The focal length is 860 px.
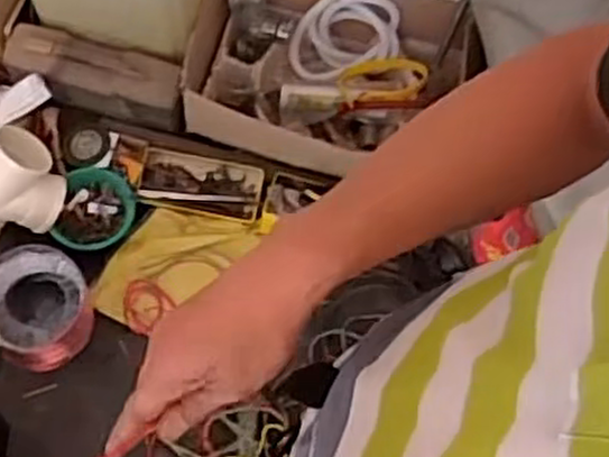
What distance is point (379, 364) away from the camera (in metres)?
0.496

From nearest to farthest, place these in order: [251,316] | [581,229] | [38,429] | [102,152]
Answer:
1. [581,229]
2. [251,316]
3. [38,429]
4. [102,152]

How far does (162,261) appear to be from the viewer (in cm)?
161.0

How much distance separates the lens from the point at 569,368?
336mm

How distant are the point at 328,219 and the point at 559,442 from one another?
0.225m

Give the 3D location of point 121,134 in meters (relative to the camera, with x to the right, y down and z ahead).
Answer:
(-0.368, -0.190, 1.695)

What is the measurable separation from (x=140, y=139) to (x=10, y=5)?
0.365 metres

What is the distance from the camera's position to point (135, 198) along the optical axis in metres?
1.631

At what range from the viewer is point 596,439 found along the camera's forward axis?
12.01 inches

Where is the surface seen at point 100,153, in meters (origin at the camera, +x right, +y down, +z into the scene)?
(-0.400, -0.148, 1.646)

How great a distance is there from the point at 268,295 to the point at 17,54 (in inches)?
50.09

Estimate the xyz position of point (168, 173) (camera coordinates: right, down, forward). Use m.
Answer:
(-0.265, -0.107, 1.653)

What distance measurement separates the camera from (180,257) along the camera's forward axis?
1.619 meters

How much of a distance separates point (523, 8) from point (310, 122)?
55.4 cm

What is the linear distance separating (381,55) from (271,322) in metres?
1.283

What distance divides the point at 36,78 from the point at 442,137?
4.018 feet

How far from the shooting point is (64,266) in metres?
1.520

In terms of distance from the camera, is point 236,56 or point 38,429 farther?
point 236,56

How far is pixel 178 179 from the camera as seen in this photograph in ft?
5.423

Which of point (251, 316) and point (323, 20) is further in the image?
point (323, 20)

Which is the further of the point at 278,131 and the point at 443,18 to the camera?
the point at 443,18

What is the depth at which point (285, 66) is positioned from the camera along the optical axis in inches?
68.97

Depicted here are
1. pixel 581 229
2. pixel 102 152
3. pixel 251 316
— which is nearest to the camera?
pixel 581 229
